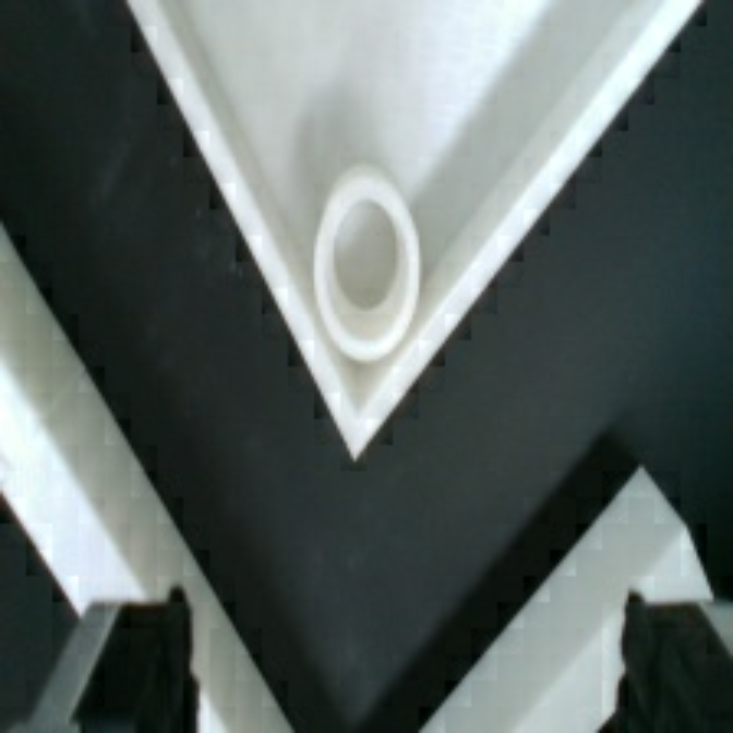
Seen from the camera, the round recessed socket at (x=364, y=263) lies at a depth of 185mm.
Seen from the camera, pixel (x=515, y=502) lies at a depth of 204mm.
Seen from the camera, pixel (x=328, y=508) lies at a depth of 201mm.
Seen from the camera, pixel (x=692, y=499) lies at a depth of 207mm.
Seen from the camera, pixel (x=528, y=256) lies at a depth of 188mm.
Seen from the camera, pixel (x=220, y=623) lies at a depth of 195mm.
